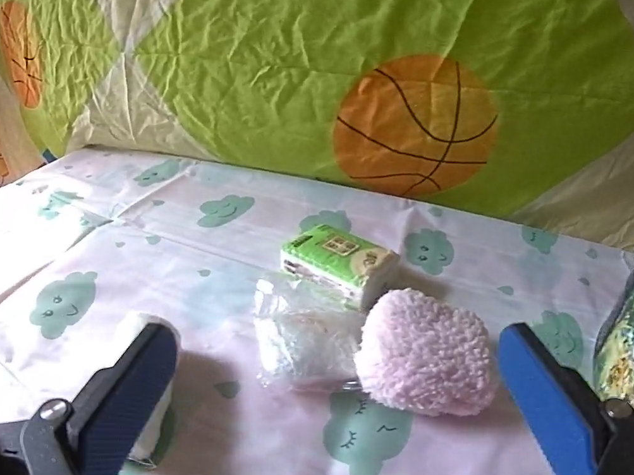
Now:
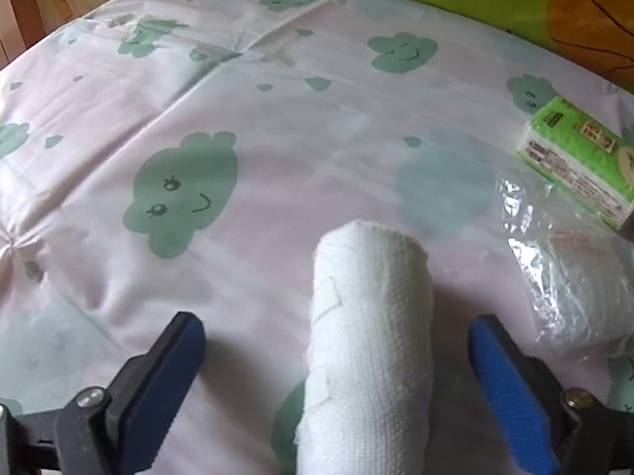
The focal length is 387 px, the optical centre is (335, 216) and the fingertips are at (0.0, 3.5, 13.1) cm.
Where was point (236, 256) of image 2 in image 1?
[87, 339]
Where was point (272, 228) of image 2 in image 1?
[108, 325]
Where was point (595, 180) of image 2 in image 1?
[330, 278]
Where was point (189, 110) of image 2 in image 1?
[74, 258]
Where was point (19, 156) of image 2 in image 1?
out of view
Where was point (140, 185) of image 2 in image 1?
[40, 299]
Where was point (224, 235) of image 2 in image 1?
[82, 328]
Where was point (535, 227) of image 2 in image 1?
[271, 313]
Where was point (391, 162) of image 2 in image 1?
[187, 286]
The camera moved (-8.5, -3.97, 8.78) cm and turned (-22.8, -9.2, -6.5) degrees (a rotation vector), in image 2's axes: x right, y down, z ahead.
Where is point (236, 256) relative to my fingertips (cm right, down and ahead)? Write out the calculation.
Match in image 1: (87, 339)
Lens distortion: too large to triangulate
Estimated depth ≈ 13.7 cm
Right of the camera = (x − centre x) × depth ÷ focal length = (236 − 335) × 13.7 ÷ 387 = -3.5 cm
Down from the camera = (y − centre y) × depth ÷ focal length = (256 − 216) × 13.7 ÷ 387 = 1.4 cm
From the fingertips = (right, down, depth) − fingertips = (-3.5, 1.4, 13.7) − (0.0, 3.5, 13.1) = (-3.5, -2.1, 0.6) cm
Between the fingers? maybe
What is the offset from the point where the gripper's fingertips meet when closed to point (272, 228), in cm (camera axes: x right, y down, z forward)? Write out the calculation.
Match in image 1: (108, 325)
Lens distortion: too large to triangulate
Estimated depth ≈ 14.6 cm
Right of the camera = (x − centre x) × depth ÷ focal length = (272 − 335) × 14.6 ÷ 387 = -2.4 cm
Down from the camera = (y − centre y) × depth ÷ focal length = (228 − 216) × 14.6 ÷ 387 = 0.5 cm
From the fingertips = (right, down, depth) − fingertips = (-2.4, 0.5, 14.6) − (0.0, 3.5, 13.1) = (-2.4, -3.0, 1.5) cm
Between the fingers? no
